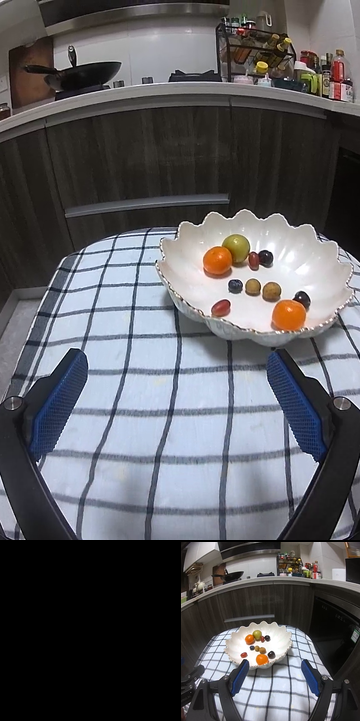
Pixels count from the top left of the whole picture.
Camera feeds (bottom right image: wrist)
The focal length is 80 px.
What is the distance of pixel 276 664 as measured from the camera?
0.297 metres

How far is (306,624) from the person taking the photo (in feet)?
3.004

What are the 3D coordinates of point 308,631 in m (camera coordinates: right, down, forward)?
(0.456, -0.002, 0.966)

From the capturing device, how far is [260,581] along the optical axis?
2.213 ft

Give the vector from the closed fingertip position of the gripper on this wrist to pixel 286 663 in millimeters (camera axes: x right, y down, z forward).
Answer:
(49, 74, 165)

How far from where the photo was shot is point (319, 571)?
61.5 cm

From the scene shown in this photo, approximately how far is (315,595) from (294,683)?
76.1 centimetres

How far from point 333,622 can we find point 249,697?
62.6cm

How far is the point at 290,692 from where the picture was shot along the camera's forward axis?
19.5 centimetres

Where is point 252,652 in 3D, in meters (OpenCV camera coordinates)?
(-0.076, 0.089, 0.348)

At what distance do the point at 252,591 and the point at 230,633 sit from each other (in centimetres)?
44.8

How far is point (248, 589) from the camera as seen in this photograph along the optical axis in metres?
0.715

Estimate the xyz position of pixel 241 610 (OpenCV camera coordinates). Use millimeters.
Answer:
(-301, -214, 825)

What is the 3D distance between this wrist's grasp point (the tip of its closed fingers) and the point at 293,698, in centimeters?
16.0

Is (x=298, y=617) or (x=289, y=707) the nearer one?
(x=289, y=707)

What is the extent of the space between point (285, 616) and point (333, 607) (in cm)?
49.6

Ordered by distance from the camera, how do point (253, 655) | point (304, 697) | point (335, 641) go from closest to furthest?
point (304, 697)
point (253, 655)
point (335, 641)

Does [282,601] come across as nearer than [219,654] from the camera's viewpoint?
No

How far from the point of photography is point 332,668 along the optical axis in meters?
0.466

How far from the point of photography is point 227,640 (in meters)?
0.336

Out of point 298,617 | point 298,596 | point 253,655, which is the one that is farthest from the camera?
point 298,617

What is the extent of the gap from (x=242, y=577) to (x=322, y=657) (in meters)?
1.470

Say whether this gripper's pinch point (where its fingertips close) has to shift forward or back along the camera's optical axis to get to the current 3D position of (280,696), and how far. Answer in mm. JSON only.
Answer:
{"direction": "forward", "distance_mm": 63}

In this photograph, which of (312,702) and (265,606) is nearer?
(312,702)

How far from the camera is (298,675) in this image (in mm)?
241

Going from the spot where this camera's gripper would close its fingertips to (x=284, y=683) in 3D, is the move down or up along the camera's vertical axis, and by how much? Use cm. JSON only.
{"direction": "down", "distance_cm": 11.6}

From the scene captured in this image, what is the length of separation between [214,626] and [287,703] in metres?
1.093
